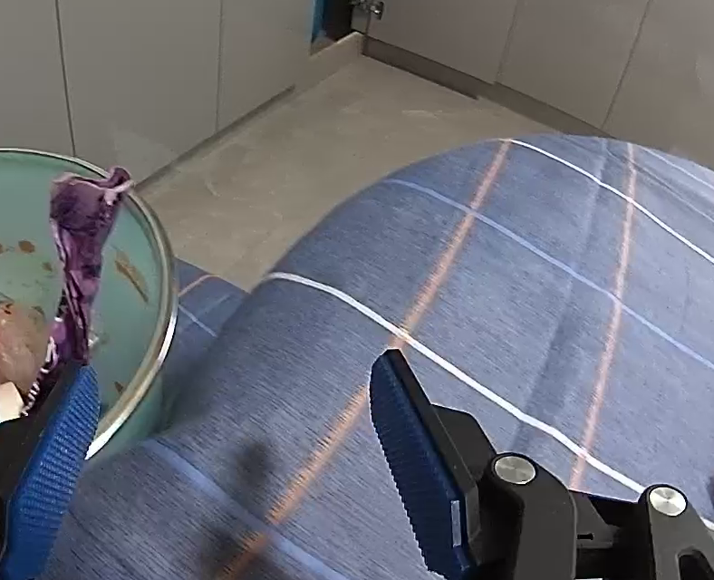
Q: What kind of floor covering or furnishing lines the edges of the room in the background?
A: Plain grey cabinets or panels
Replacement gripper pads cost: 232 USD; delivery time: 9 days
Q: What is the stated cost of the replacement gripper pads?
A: The stated cost of the replacement gripper pads is 232 USD.
Q: How far does the point at (131, 570) lie from the point of view of this shot?
A: 130 mm
Q: distance from the blue checked cloth at (598, 284) to the point at (110, 335)?
A: 274 mm
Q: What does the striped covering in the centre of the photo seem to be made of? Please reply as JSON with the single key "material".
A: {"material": "woven fabric"}
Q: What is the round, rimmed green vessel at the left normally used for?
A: Holding food or other contents
